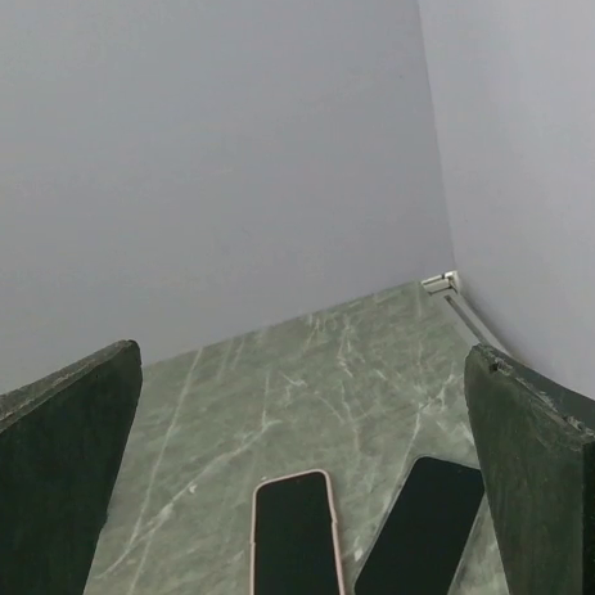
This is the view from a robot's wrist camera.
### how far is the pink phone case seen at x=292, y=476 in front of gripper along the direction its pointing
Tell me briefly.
About 12.6 cm.

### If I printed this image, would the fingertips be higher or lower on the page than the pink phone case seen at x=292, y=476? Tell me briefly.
In the image, the fingertips appear higher than the pink phone case seen at x=292, y=476.

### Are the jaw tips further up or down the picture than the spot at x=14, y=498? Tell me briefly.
In the picture, the jaw tips appear further up.

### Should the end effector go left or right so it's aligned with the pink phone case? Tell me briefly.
Left.

